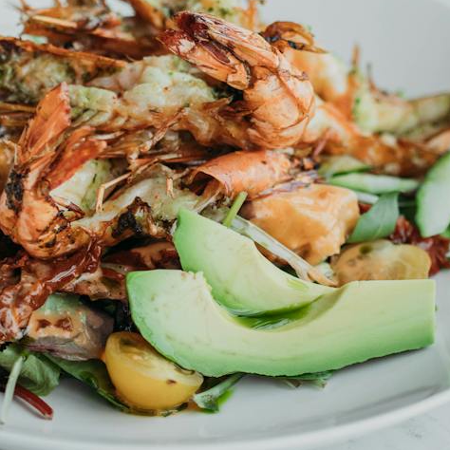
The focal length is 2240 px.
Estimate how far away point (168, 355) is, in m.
0.55
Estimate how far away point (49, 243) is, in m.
0.56
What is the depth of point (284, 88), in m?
0.57
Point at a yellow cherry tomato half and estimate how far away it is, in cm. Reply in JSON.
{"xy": [147, 374], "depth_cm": 55.0}
